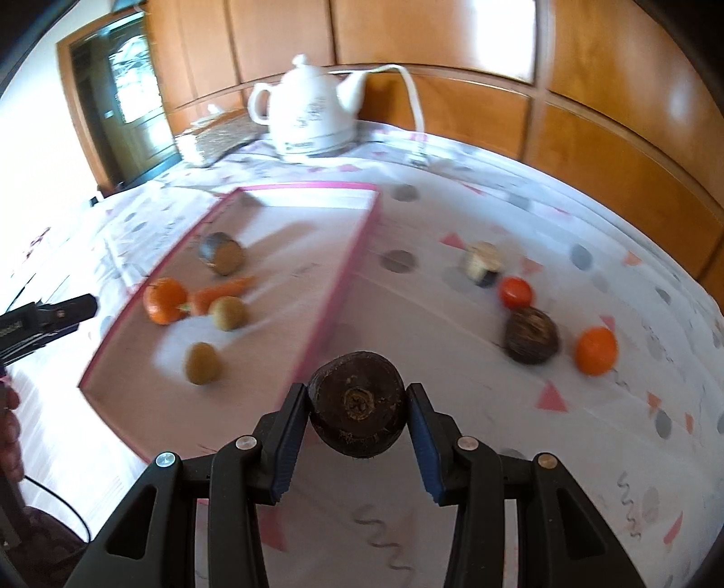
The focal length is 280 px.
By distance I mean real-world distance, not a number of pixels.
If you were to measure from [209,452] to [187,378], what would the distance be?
1.99 inches

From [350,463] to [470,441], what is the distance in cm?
8.6

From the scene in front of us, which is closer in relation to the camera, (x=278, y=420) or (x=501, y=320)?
(x=278, y=420)

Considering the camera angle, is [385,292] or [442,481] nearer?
[442,481]

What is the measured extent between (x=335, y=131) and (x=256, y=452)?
0.457 metres

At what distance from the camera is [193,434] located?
14.7 cm

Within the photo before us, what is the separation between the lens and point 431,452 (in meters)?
0.075

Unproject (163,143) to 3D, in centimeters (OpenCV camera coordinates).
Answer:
(-270.5, -242.5, 265.3)

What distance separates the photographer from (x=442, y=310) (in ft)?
0.656

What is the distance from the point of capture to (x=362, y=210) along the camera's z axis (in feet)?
0.921

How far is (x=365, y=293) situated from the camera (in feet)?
0.696

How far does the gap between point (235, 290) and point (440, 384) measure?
173mm

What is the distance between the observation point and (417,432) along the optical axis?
0.308 ft

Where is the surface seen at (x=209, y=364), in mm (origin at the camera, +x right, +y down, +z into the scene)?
(-95, 32, 161)

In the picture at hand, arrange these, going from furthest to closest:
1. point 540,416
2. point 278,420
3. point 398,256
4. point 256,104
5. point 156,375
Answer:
point 256,104
point 398,256
point 156,375
point 540,416
point 278,420

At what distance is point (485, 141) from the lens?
34.4cm

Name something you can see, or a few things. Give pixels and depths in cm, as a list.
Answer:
- pink-rimmed tray (349, 272): 20.6 cm
- dark brown round fruit (356, 404): 10.4 cm
- small red fruit (516, 292): 18.7 cm

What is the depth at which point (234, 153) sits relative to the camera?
0.511m
